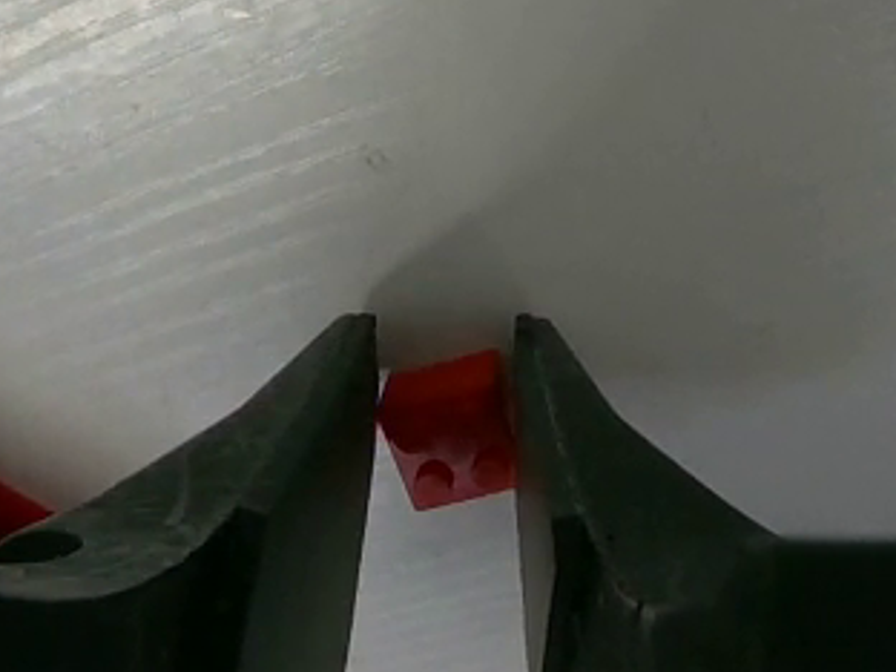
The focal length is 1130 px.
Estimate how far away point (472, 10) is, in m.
0.135
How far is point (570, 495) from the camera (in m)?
0.088
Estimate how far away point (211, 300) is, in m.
0.150
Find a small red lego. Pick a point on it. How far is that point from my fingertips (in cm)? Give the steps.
Where the fingertips would meet: at (440, 349), depth ≈ 14.9 cm
Small red lego: at (443, 414), depth ≈ 14.4 cm
Forward = object depth − fingertip depth = 14.4 − 14.9 = -0.5 cm
Right of the fingertips ≈ 0.1 cm
Down from the fingertips ≈ 0.8 cm
Total distance = √(forward² + right² + down²) = √((-0.5)² + 0.1² + 0.8²) = 0.9 cm
